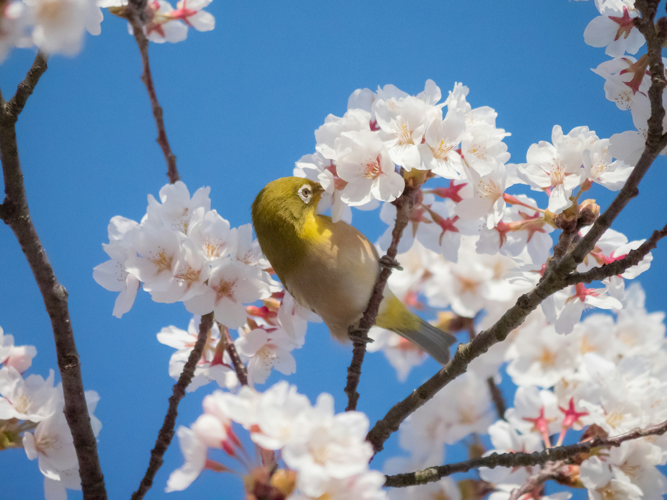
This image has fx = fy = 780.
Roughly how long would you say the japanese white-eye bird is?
10.3 cm
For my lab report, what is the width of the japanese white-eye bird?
3.8 cm
